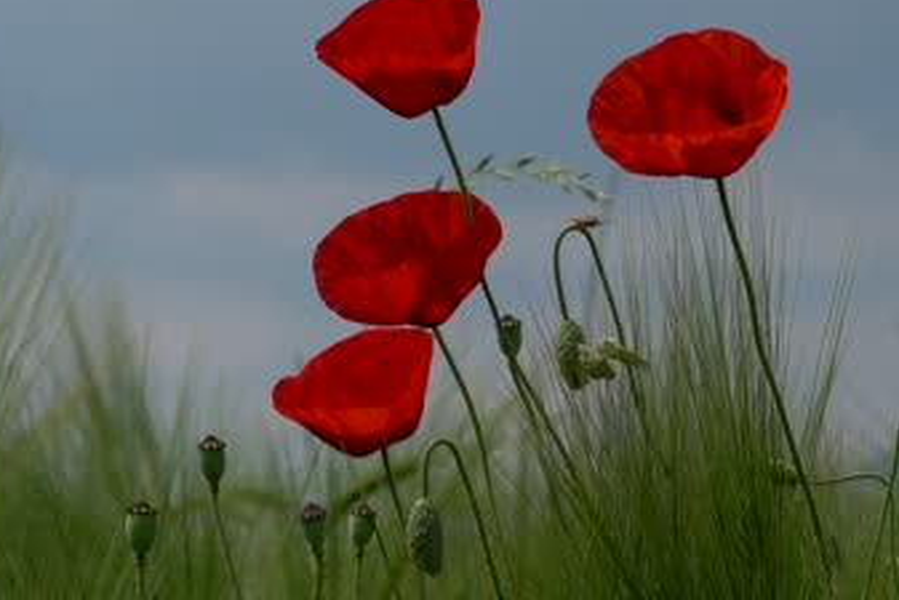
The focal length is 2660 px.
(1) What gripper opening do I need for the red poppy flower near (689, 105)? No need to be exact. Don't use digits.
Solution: Sixty-three millimetres
